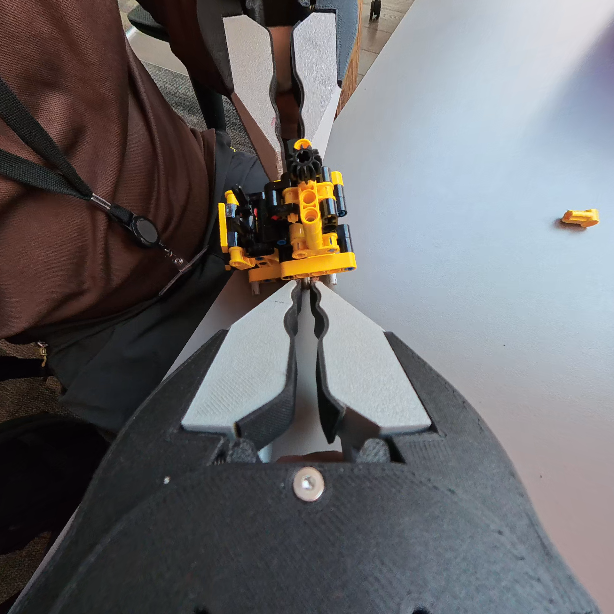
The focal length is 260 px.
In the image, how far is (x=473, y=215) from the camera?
168mm

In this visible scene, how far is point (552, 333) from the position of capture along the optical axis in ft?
0.472

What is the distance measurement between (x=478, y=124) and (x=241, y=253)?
200mm

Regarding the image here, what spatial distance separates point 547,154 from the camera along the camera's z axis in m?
0.176

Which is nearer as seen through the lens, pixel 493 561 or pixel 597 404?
pixel 493 561

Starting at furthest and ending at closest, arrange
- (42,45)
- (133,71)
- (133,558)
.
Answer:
(133,71) > (42,45) > (133,558)

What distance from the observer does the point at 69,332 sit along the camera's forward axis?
297 millimetres

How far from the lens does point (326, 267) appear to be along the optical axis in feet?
0.418

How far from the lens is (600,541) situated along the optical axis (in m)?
0.117

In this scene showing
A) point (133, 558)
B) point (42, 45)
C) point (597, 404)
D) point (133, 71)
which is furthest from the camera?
point (133, 71)

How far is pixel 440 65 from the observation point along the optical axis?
0.207 m

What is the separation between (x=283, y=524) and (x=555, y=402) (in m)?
0.161

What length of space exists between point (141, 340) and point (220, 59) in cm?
28.1

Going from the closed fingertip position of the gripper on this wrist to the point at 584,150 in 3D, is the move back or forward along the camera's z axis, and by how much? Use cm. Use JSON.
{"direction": "forward", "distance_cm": 2.2}

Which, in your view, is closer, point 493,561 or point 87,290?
point 493,561

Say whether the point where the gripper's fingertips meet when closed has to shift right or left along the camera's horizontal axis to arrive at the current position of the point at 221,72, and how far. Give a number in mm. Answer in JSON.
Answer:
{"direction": "left", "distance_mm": 47}

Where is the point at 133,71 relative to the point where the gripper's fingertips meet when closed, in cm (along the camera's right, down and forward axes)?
(-16.2, -20.6, 8.8)

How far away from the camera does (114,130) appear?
22.3cm

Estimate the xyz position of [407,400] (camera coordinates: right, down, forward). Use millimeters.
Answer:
(28, 26, 71)

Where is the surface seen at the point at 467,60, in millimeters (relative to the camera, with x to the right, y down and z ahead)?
(128, -198, 207)

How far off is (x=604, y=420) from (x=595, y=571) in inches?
2.60

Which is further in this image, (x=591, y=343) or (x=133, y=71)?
(x=133, y=71)

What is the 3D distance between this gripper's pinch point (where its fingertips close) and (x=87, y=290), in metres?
0.243

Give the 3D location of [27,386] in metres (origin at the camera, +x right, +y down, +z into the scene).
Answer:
(-0.942, 0.269, 0.869)

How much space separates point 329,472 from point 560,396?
0.153m

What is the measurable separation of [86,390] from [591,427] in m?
0.431

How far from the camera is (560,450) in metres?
0.128
